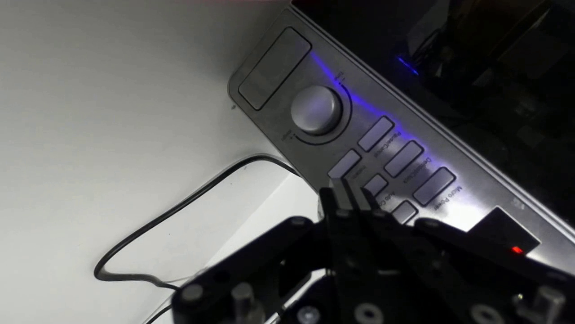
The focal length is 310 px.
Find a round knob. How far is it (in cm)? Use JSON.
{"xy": [315, 110], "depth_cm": 19.4}
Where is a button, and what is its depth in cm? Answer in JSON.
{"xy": [344, 163], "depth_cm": 19.2}
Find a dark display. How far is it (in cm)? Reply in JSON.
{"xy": [503, 236], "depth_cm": 15.6}
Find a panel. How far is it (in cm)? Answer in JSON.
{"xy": [309, 155], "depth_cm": 20.3}
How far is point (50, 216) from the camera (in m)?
0.235
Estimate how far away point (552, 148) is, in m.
0.151
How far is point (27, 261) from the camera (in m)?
0.255
